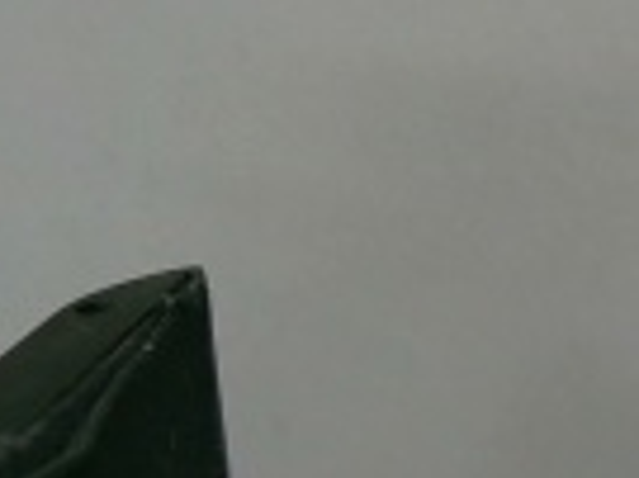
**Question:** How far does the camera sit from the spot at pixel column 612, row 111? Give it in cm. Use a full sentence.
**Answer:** Measured from the camera, the spot at pixel column 612, row 111 is 17.2 cm away.

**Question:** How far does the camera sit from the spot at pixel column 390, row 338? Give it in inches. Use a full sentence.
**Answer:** The spot at pixel column 390, row 338 sits 6.2 in from the camera.

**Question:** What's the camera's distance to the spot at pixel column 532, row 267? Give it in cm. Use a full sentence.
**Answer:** The camera sees the spot at pixel column 532, row 267 at a depth of 15.9 cm.

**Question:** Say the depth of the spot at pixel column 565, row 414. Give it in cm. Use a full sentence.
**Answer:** In this image, the depth of the spot at pixel column 565, row 414 is roughly 14.5 cm.

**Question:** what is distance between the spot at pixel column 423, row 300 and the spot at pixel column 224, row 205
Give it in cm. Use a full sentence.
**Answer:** The vector from the spot at pixel column 423, row 300 to the spot at pixel column 224, row 205 has a length of 3.8 cm.

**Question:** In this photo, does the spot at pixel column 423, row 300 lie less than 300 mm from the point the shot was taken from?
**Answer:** Yes.

